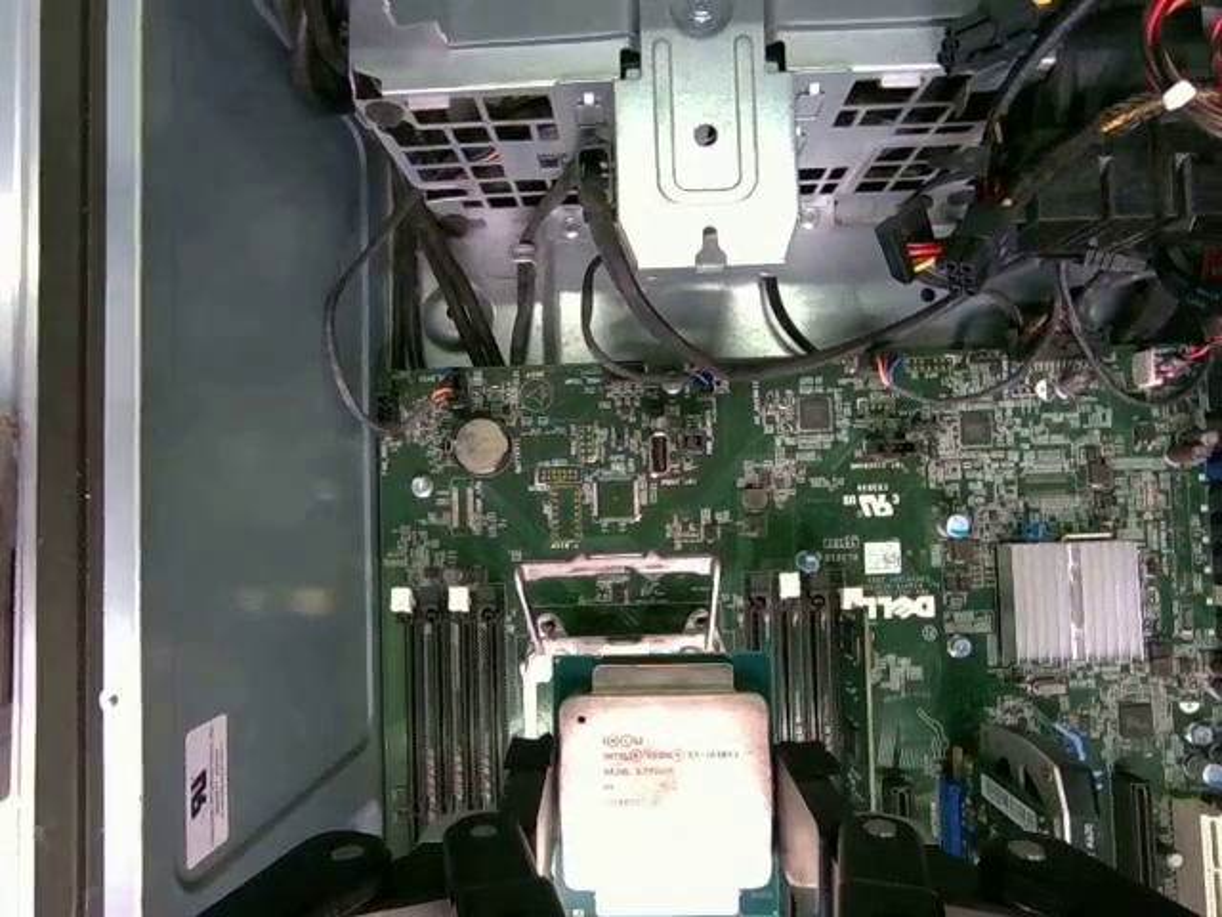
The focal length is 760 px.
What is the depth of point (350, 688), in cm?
25.7
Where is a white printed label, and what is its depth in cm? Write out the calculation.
Pixel: (205, 810)
Endpoints: (207, 723), (207, 856)
Size in the image = 856 - 723 = 133 px
Actual size: about 3.0 cm
Depth = focal length * actual size / size in the image = 760 * 3.0 / 133 = 17.1 cm
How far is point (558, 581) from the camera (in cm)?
27.9
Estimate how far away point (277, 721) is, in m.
0.204
